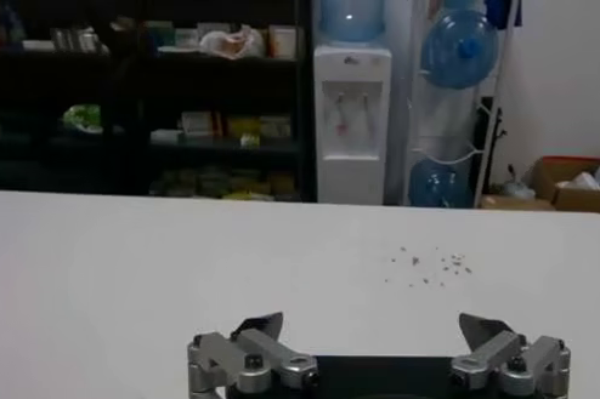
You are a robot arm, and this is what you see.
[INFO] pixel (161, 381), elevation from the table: 0.000 meters
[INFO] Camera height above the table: 0.322 meters
